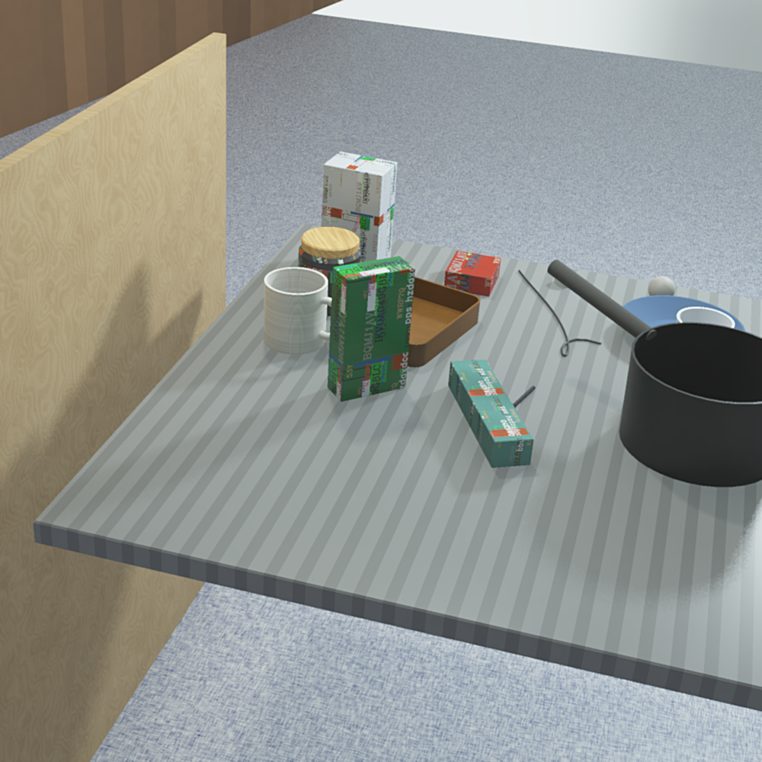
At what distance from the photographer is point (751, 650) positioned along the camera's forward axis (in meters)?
1.201

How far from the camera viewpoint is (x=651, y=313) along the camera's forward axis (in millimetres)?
1813

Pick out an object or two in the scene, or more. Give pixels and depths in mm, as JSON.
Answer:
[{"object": "box", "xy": [361, 200], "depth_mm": 1819}]

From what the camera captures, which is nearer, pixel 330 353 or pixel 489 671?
pixel 330 353

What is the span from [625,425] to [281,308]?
470 millimetres

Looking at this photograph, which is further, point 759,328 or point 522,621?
point 759,328

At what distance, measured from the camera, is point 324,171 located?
181.9 centimetres

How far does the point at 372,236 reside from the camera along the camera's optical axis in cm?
184.0

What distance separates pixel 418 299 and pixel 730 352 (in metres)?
0.470

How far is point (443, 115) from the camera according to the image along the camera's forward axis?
4939 mm

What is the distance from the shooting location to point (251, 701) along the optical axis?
2.093 meters

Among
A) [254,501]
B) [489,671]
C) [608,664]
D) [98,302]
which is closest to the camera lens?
[608,664]

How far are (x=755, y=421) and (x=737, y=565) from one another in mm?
179

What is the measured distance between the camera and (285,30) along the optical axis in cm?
593.7

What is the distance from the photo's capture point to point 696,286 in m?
3.668

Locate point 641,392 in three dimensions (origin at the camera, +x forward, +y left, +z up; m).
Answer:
(1.450, -0.304, -0.014)

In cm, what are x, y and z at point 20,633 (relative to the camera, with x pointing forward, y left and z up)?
(163.9, 47.5, -33.4)

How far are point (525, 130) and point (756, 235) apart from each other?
3.771 ft
